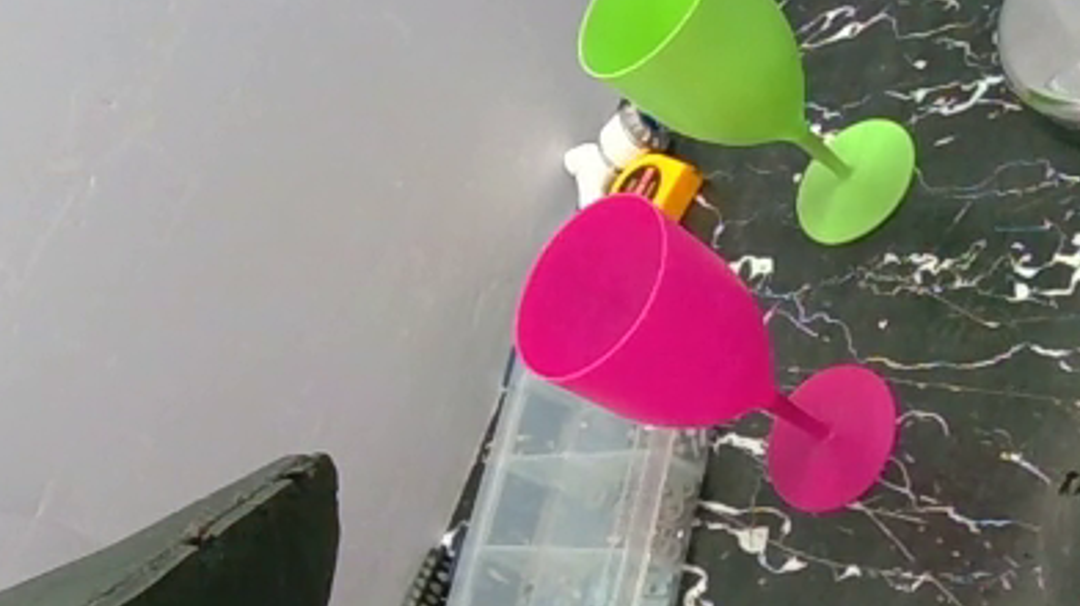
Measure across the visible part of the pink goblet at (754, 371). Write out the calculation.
Real size ~ 18.6 cm
Edge pixels: (537, 259), (892, 442)
Size in the image = sqrt((892 - 537)**2 + (442 - 259)**2) = 399 px
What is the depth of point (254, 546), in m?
0.123
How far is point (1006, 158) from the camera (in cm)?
57.6
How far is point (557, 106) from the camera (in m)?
0.809
